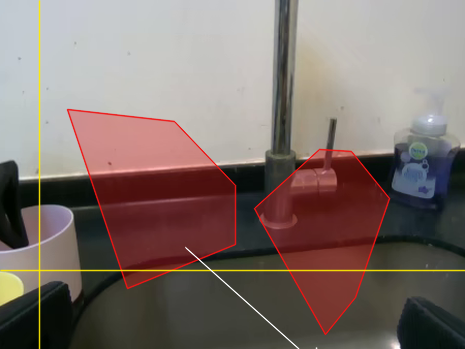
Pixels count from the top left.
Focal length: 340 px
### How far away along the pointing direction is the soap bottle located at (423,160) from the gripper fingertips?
11.0 in

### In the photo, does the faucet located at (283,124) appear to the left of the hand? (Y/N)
N

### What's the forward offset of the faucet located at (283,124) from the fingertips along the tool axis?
10.3 in

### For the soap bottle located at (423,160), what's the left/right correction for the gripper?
7.6 in right

